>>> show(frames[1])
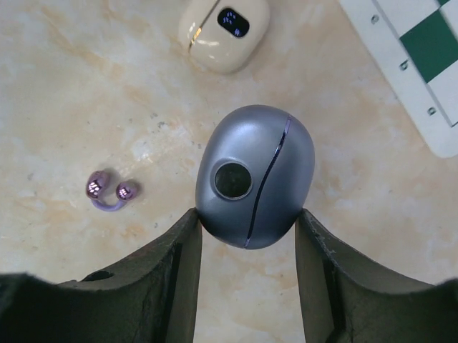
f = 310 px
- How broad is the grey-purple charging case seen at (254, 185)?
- It measures about 46 mm.
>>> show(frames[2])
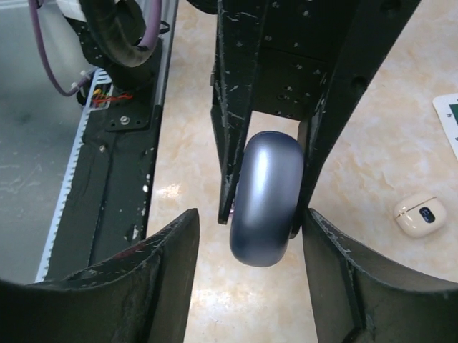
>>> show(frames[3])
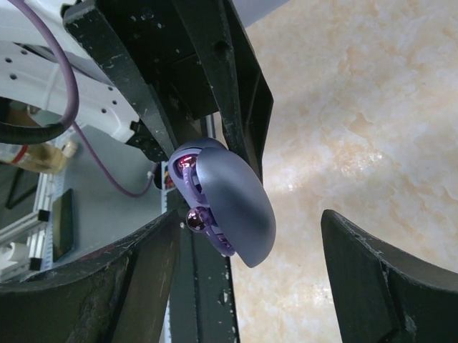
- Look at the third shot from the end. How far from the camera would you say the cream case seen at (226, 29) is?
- The depth is 175 mm.
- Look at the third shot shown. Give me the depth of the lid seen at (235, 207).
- 129 mm, roughly.
